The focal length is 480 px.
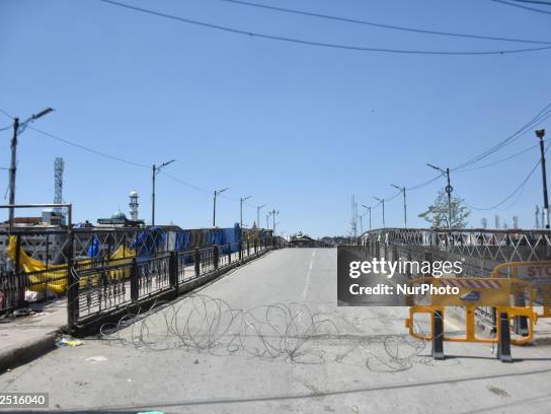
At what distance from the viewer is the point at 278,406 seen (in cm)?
533

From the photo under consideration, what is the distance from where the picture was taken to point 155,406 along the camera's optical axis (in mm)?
5326

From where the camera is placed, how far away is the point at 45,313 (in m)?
11.0

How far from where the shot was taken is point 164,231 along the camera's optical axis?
2487cm

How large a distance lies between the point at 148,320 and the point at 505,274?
7.82 m

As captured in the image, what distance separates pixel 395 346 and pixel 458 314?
342cm

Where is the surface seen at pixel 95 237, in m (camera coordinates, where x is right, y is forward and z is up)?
(-7.42, 19.78, -1.28)

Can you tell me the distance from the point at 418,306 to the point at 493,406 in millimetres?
2456

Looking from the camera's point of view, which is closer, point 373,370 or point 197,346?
point 373,370

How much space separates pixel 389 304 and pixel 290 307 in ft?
9.71

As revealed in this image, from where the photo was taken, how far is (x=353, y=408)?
5.26 m

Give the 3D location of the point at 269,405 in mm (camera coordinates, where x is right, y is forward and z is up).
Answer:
(-62, 5364, -2228)

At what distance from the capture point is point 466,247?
22.0 metres

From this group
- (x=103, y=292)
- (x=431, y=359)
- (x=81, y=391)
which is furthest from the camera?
(x=103, y=292)

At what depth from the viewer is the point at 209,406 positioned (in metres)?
5.33

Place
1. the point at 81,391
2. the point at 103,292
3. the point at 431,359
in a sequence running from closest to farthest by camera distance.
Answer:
the point at 81,391 < the point at 431,359 < the point at 103,292

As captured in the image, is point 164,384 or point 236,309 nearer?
point 164,384

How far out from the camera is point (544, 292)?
900 centimetres

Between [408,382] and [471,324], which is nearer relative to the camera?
[408,382]

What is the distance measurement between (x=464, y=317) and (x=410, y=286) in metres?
1.86

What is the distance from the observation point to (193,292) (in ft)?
51.8

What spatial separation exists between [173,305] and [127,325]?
279 centimetres

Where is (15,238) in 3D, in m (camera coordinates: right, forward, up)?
(-7.01, 12.96, -0.86)
